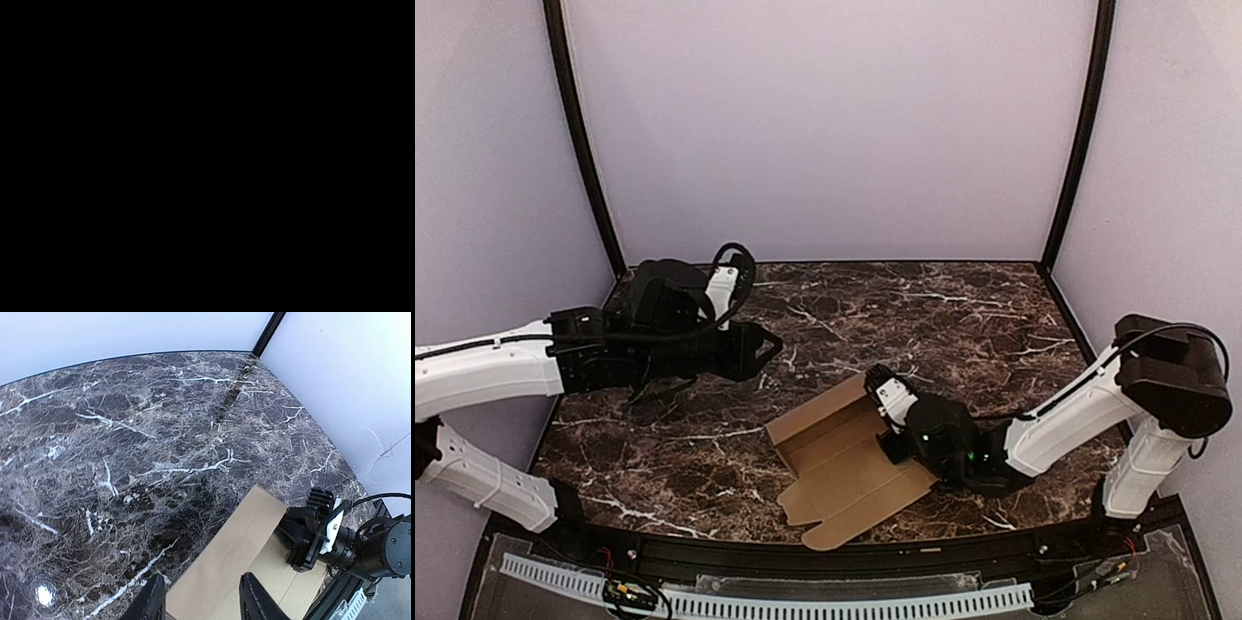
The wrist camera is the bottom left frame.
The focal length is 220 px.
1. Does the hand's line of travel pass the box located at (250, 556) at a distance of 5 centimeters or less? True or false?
False
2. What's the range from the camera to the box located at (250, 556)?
That's 21.4 centimeters.
